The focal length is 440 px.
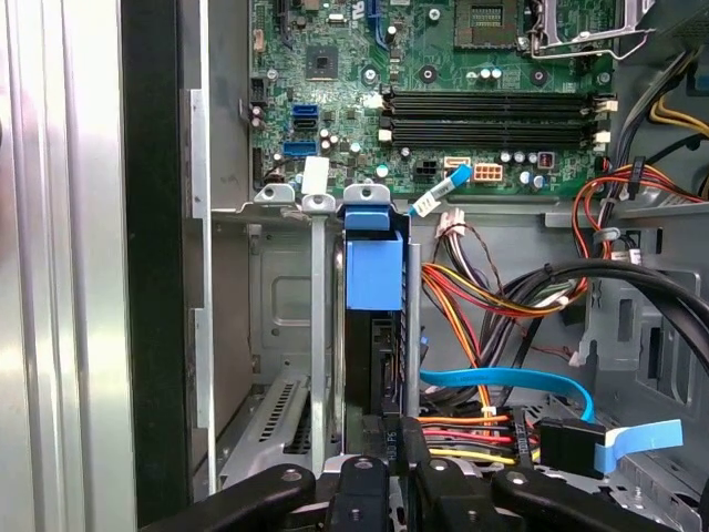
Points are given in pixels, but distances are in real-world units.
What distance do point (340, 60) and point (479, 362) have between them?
21.7cm

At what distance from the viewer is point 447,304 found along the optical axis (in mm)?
255

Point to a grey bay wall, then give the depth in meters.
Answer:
(318, 334), 0.170 meters

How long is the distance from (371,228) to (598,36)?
0.754 ft

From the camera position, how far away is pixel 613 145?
301 mm

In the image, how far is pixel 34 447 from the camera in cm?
33.6

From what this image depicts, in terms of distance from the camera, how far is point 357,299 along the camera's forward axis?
0.165 m

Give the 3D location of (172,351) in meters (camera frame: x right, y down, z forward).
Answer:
(-0.063, 0.028, 0.152)

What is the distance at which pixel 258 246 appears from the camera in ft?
1.049

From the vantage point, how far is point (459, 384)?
215mm

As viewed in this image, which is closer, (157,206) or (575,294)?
(157,206)

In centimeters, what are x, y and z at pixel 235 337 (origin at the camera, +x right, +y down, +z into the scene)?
(-7.5, 4.1, 27.4)

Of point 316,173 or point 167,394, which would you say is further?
point 316,173

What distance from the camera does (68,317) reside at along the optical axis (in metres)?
0.329

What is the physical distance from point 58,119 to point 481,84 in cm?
30.4

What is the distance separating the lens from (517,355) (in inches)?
12.44

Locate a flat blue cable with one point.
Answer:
[499,380]

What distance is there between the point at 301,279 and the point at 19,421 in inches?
9.69

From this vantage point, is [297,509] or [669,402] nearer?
[297,509]

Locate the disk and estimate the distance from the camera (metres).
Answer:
[371,378], 0.173 metres
